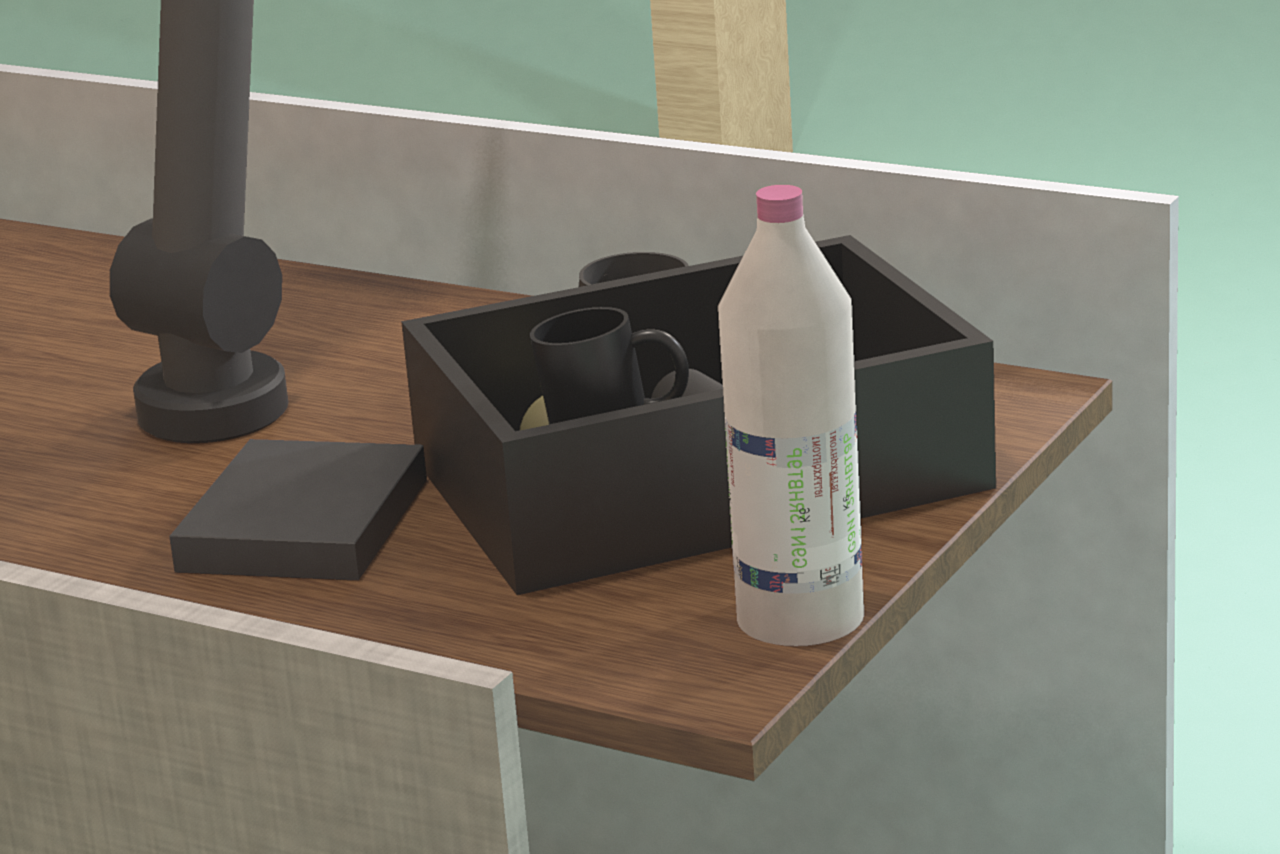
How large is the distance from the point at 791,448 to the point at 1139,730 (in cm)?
81.2

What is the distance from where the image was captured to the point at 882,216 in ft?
8.346

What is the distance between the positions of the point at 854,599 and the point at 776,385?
178mm

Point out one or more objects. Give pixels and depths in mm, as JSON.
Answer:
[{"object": "bottle", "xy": [791, 434], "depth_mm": 1926}, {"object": "box", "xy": [300, 510], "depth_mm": 2170}]

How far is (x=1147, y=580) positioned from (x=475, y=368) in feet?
2.154

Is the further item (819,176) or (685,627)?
(819,176)

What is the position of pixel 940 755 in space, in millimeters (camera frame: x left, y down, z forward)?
(-282, 308, 2738)

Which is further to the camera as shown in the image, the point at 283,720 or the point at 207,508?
the point at 207,508

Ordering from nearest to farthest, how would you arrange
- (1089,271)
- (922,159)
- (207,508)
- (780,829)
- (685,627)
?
(685,627)
(207,508)
(1089,271)
(780,829)
(922,159)

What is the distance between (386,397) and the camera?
2437 millimetres

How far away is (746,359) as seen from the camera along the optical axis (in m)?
1.915

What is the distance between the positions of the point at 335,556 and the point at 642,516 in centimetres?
22.6

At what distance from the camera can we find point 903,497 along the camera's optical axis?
2.171m

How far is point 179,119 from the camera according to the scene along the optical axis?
2320 mm

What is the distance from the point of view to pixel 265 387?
2.386 meters

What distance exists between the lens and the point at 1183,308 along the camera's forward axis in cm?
432.3

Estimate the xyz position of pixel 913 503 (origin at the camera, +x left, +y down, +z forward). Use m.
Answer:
(-0.204, 0.057, 2.176)

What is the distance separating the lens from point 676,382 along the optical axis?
2.128 meters
